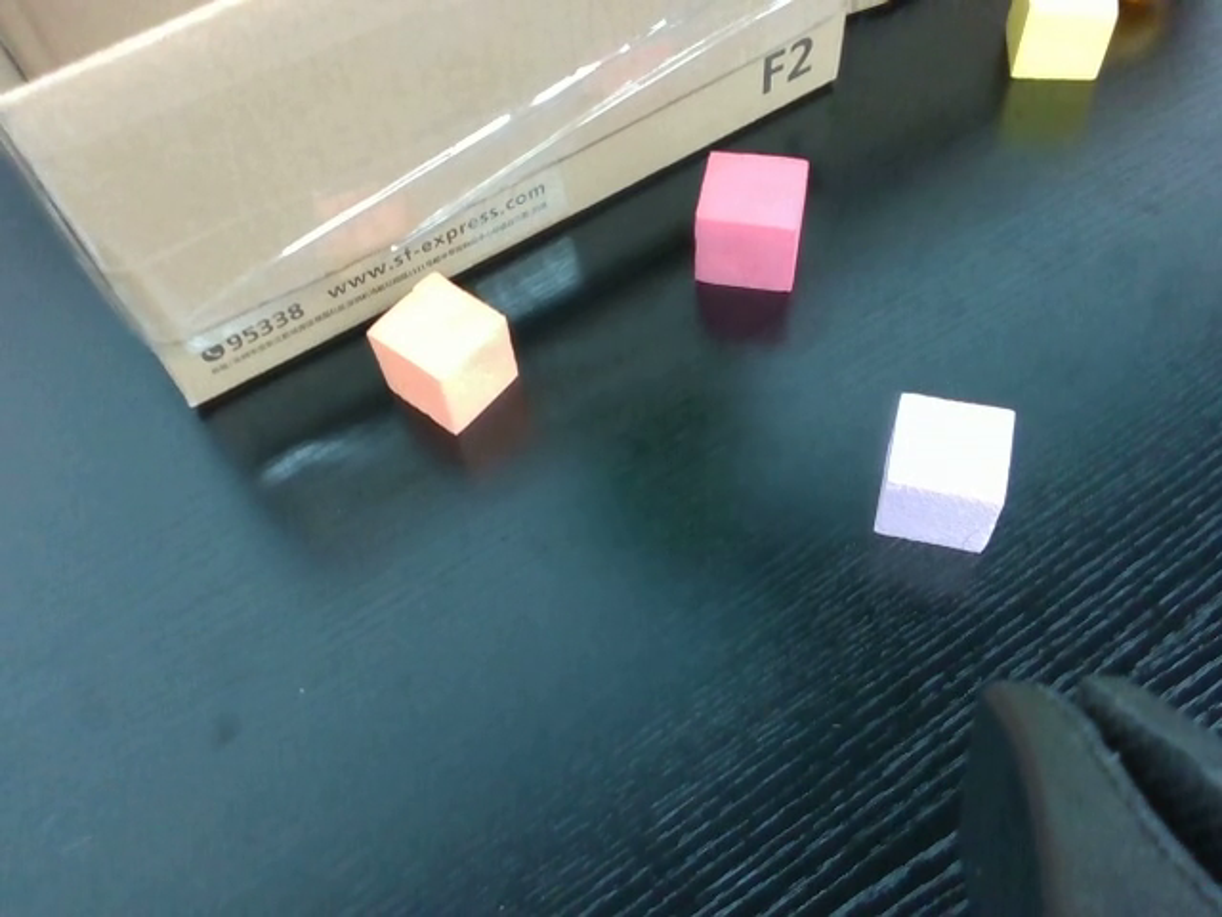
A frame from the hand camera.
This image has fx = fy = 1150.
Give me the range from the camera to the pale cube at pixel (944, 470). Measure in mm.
369 millimeters.
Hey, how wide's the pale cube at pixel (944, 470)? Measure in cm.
3.7 centimeters.
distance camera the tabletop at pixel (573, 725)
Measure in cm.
37.1 centimeters.
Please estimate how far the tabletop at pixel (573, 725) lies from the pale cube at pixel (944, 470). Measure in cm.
14.4 centimeters.
